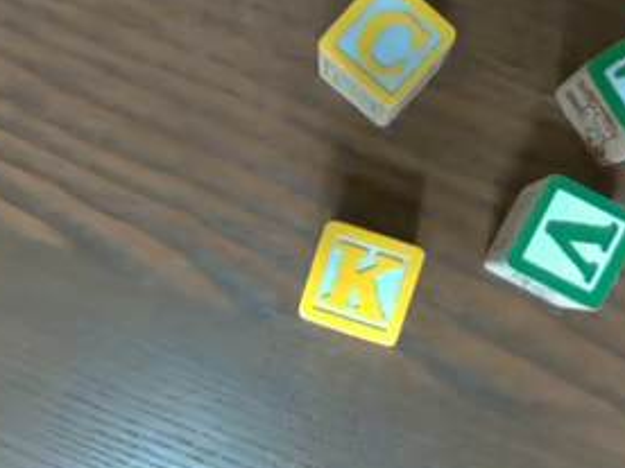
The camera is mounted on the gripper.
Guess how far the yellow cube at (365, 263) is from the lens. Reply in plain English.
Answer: I'd say 21.4 centimeters.
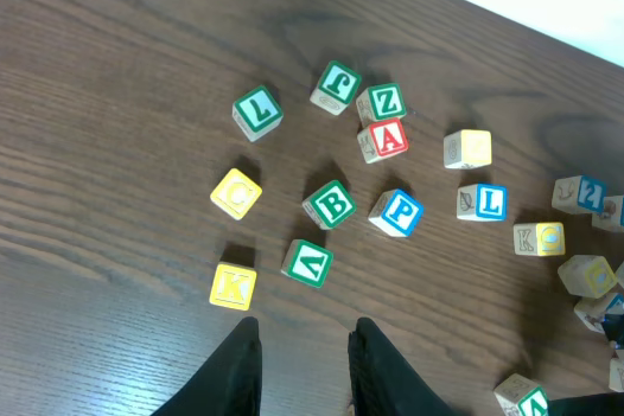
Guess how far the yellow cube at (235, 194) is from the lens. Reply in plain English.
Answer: I'd say 29.7 centimeters.
